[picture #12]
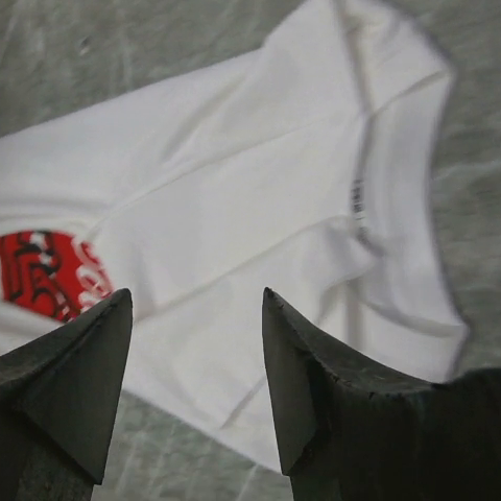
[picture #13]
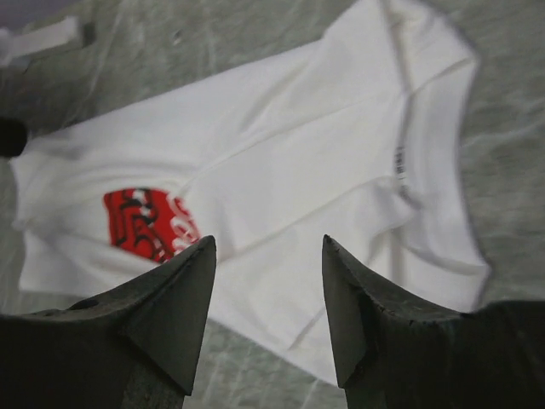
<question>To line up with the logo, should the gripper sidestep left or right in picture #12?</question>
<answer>left</answer>
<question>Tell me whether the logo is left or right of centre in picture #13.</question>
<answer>left</answer>
